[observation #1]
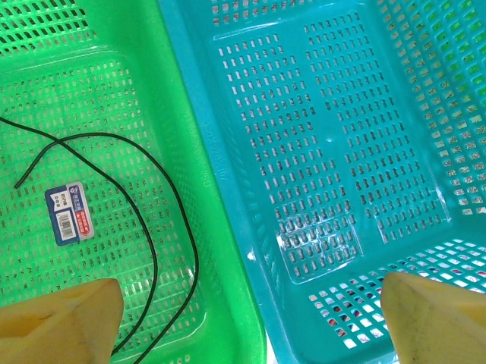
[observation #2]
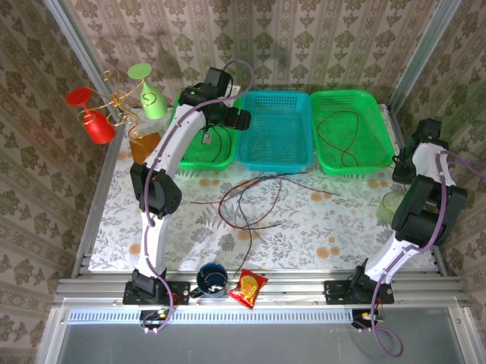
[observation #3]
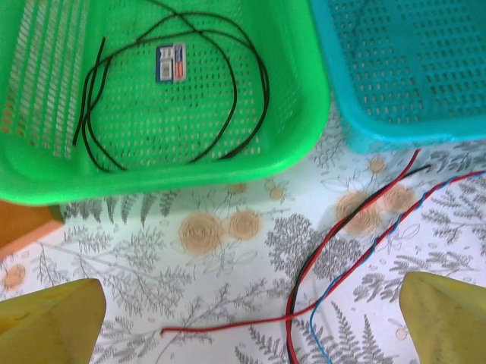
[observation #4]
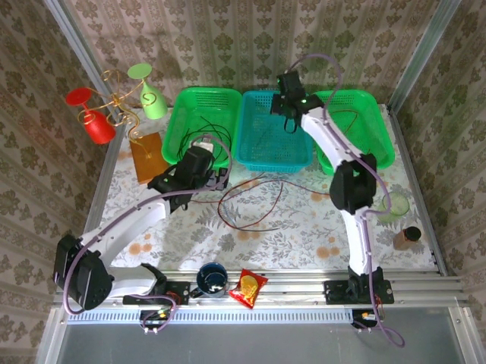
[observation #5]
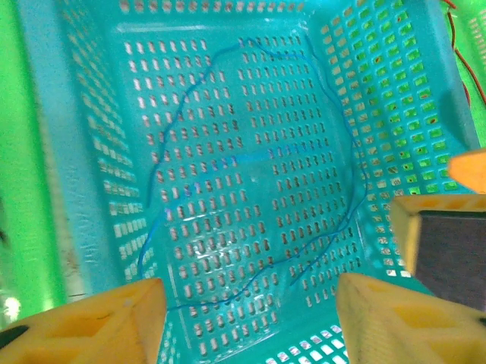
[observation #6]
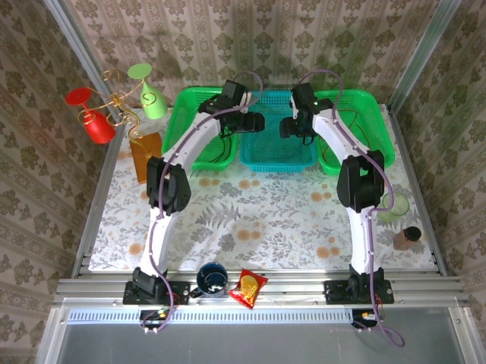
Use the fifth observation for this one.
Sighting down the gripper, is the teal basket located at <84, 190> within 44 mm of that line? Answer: no
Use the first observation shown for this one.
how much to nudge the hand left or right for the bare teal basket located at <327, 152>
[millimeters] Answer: Maybe 83 mm right.
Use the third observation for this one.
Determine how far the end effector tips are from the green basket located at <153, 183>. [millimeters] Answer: The gap is 120 mm.
